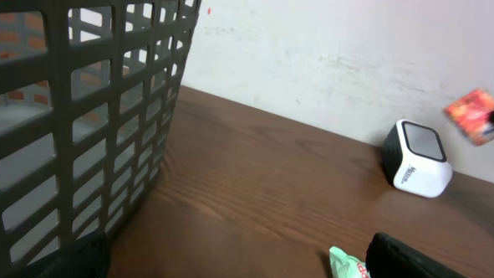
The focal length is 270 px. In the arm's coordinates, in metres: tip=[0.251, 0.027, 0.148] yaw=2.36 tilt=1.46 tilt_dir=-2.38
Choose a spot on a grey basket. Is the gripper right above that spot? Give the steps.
Grey basket: pixel (76, 62)
Where the gripper would land: below the picture
Error right in the picture ≈ -0.073 m
Error up in the picture ≈ 0.045 m
Picture right, in the arm's axes = (cos(yaw), sin(yaw)) = (cos(2.36), sin(2.36)) = (-0.710, 0.704)
Picture up, in the arm's axes = (-sin(yaw), cos(yaw)) = (-0.704, -0.710)
Move = error right * picture right + error up * picture up = -0.073 * (-0.710, 0.704) + 0.045 * (-0.704, -0.710) = (0.020, -0.083) m
Goal = tip + move = (0.251, 0.027) + (0.020, -0.083) = (0.271, -0.056) m
Distance to move = sqrt(0.020^2 + (-0.083)^2) = 0.085 m
Lined up (within 0.02 m)? 0.085 >= 0.02, so no
